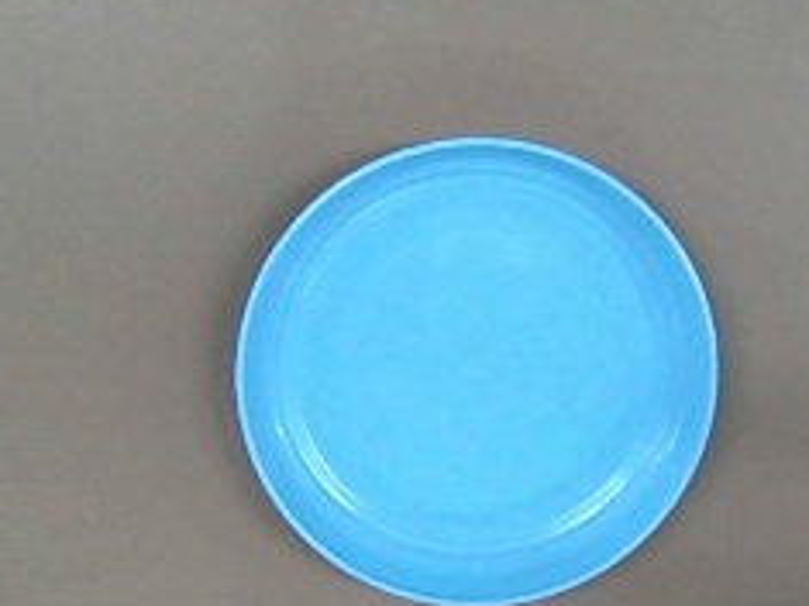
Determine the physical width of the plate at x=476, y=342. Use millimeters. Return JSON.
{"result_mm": 198}

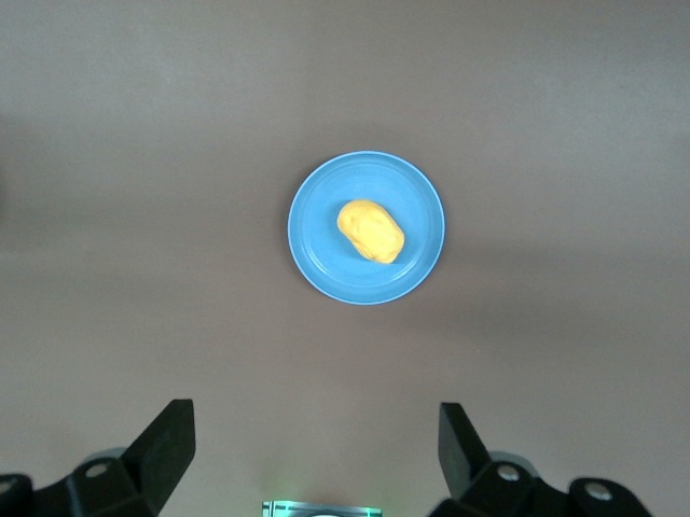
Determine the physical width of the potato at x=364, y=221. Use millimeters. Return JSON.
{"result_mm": 57}

